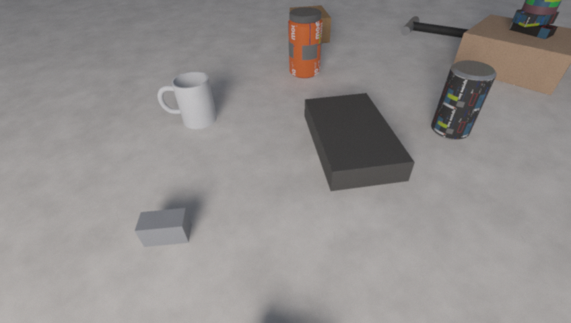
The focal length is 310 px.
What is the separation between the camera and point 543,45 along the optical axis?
635 millimetres

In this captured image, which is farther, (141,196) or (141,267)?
(141,196)

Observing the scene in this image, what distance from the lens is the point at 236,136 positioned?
0.575 meters

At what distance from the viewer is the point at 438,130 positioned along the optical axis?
0.549m

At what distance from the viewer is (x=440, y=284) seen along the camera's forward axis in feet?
1.151

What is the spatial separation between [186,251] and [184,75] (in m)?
0.344

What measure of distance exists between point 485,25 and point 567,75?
217 millimetres

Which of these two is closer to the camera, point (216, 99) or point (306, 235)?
point (306, 235)

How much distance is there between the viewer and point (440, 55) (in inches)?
32.03

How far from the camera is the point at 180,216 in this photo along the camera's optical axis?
0.392m

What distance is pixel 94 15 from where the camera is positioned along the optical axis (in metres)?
1.183

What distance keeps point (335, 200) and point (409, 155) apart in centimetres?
12.9

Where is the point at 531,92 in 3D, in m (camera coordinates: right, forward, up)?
(0.529, 0.659, 0.148)

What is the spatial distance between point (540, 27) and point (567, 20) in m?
0.509

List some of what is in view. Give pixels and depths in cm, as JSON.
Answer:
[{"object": "box", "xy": [355, 142], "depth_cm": 48.4}, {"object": "can", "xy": [462, 99], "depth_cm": 49.1}, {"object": "jar", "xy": [305, 42], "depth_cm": 67.6}, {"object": "block", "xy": [163, 227], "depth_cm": 37.9}]

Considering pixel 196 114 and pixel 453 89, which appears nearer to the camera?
pixel 453 89

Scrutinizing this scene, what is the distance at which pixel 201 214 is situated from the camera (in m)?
0.438

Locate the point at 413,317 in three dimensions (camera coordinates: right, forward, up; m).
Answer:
(0.136, 0.326, -0.165)
